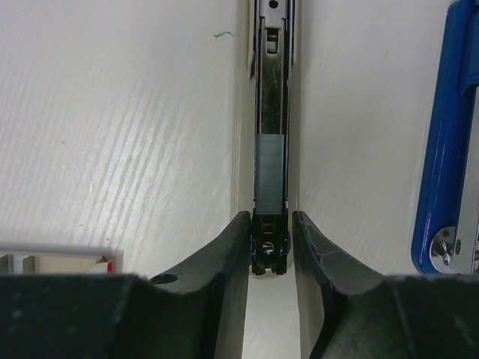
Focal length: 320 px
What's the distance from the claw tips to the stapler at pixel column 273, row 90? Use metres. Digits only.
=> 0.057
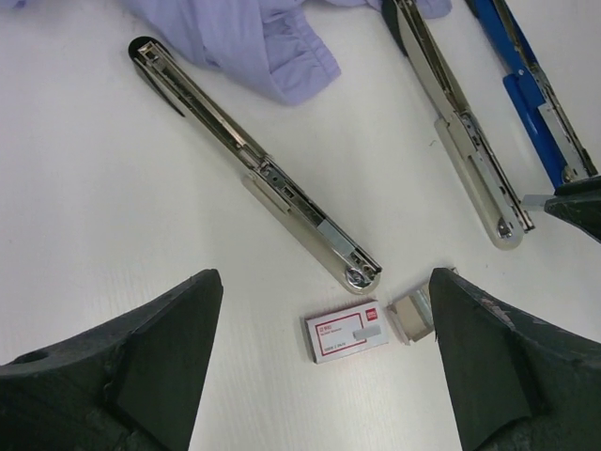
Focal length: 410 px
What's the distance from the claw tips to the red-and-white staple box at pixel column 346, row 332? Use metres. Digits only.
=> 0.215
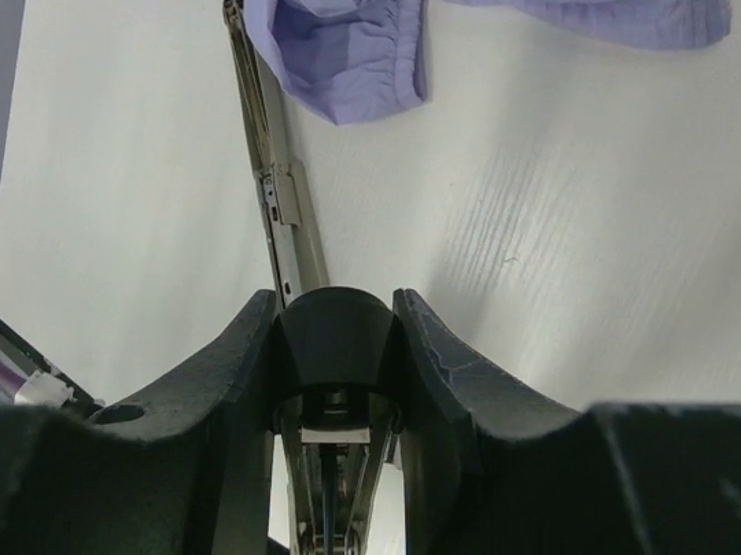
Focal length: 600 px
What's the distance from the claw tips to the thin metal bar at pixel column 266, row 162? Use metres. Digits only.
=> 0.305
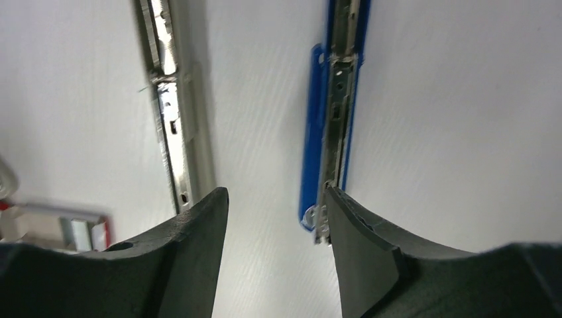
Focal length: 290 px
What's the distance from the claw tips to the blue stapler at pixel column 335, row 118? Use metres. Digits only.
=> 0.064
